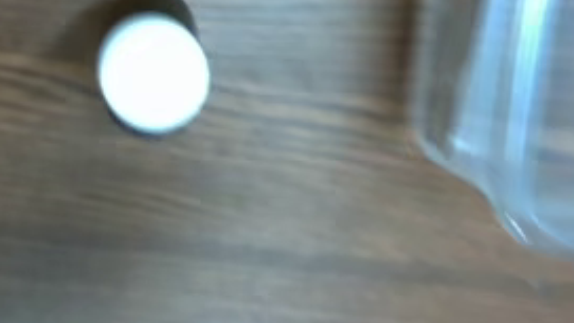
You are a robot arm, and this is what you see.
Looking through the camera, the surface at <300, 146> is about 30.8 cm away.
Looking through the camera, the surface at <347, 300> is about 32.7 cm away.
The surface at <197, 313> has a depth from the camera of 31.2 cm.
